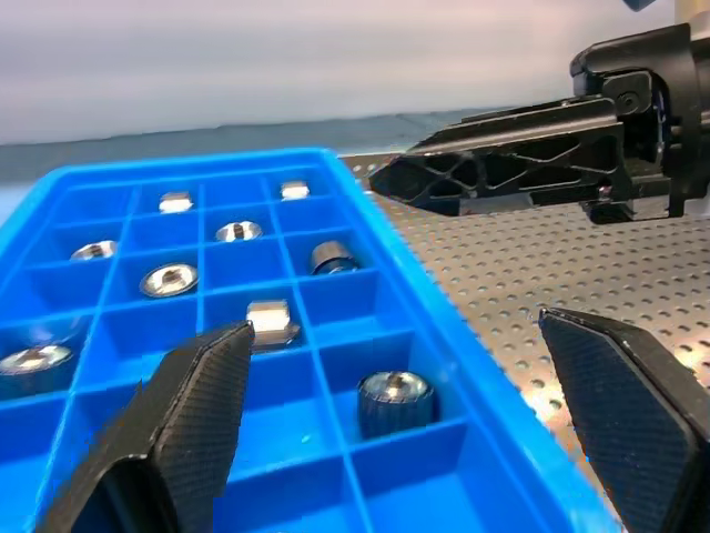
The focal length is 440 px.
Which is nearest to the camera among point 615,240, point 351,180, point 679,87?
point 679,87

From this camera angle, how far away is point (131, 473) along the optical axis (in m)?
0.060

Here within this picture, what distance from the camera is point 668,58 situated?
0.404 ft

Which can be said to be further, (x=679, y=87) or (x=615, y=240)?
(x=615, y=240)

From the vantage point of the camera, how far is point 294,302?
241mm

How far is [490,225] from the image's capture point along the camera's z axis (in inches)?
18.43

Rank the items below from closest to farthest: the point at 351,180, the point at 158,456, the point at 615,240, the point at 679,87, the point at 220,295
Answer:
the point at 158,456
the point at 679,87
the point at 220,295
the point at 351,180
the point at 615,240

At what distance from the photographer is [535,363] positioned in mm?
301

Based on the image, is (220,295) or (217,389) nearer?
(217,389)

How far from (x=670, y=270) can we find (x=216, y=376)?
0.448 metres

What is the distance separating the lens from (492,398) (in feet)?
0.514

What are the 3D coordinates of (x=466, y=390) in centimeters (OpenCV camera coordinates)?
(4.2, 4.7, 17.0)

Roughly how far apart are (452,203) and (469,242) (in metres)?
0.307

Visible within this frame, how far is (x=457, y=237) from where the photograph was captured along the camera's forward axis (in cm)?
44.7

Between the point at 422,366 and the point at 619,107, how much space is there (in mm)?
134

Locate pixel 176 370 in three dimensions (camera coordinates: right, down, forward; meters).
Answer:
(-0.031, 0.017, 0.075)

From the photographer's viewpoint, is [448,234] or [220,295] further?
[448,234]

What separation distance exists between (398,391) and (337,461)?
0.152ft

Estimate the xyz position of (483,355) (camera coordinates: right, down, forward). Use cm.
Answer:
(5.0, 3.5, 17.5)

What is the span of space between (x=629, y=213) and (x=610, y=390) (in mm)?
80

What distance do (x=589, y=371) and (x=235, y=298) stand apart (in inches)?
7.32

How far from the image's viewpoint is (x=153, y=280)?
0.816 ft

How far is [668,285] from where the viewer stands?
37.8 cm
